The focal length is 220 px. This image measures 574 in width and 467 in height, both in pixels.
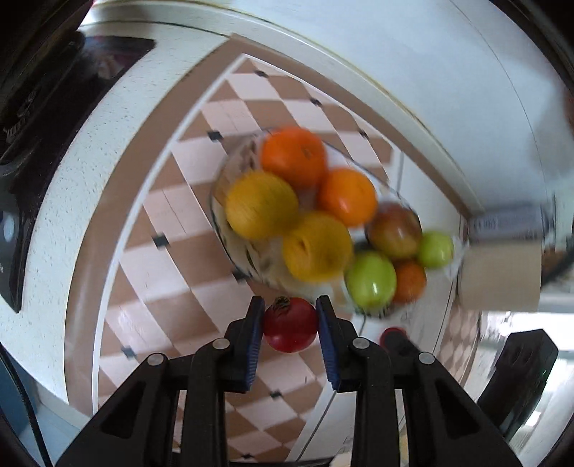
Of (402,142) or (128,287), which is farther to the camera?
(402,142)

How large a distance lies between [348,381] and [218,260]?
163mm

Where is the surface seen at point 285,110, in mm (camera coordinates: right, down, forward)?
(-4, -160, 231)

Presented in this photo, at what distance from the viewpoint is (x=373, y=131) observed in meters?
0.284

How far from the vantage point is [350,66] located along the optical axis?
230 mm

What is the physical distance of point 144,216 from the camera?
17.3 cm

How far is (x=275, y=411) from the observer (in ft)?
0.678

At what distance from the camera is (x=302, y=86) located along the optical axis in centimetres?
24.3

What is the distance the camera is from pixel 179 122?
18.6 centimetres

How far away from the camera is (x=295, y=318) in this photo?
0.109 metres

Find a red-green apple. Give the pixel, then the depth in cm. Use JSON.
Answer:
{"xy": [395, 230], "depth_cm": 21.4}

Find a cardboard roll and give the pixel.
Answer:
(502, 277)

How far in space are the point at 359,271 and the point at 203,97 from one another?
25.5cm

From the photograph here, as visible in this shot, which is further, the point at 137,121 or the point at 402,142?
the point at 402,142

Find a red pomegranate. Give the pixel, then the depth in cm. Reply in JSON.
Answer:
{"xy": [290, 324], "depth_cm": 10.7}

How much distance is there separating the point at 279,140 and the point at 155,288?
0.173 m

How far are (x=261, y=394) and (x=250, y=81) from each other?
37.0 centimetres

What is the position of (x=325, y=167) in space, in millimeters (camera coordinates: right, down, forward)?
(33, -69, 190)

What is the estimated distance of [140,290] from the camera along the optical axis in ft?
0.550

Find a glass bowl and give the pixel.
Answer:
[219,211]

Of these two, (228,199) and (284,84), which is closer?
(228,199)
